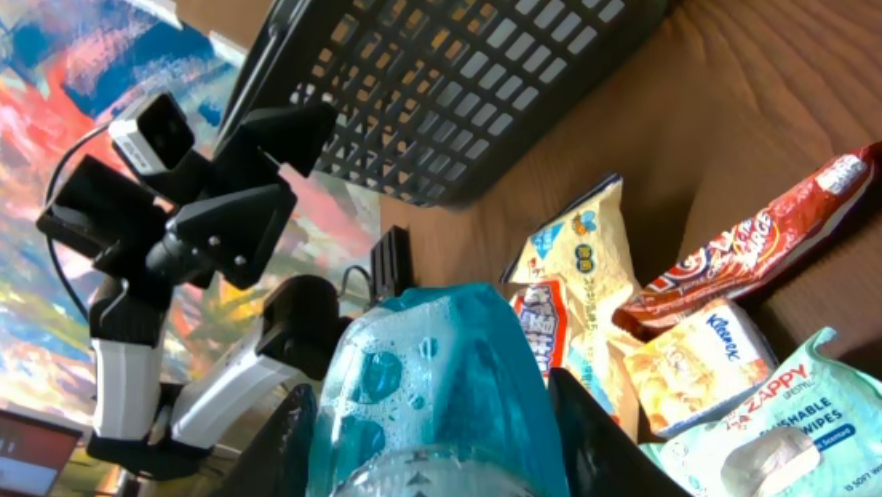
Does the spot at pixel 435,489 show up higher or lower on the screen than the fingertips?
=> lower
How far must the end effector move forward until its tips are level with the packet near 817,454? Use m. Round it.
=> 0.09 m
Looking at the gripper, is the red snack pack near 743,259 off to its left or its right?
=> right
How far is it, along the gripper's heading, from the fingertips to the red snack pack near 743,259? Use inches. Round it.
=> 7 in
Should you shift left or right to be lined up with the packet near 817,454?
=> right
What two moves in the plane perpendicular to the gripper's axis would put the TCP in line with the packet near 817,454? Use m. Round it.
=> right: 0.17 m, down: 0.11 m
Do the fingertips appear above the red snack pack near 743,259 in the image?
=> no
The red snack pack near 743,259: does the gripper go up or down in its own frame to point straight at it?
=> down
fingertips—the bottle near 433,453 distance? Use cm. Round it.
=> 3 cm
